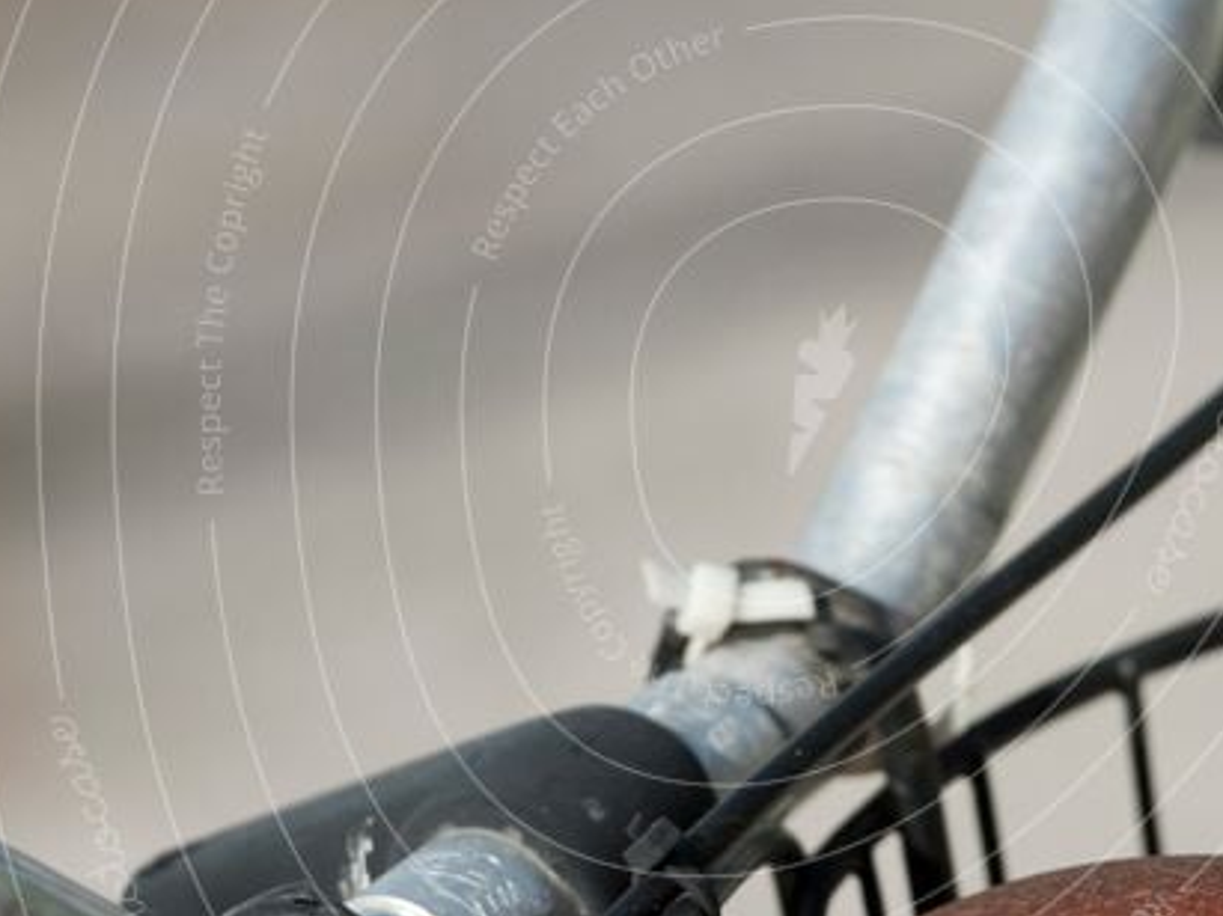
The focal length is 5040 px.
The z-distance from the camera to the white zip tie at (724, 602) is 681 mm.
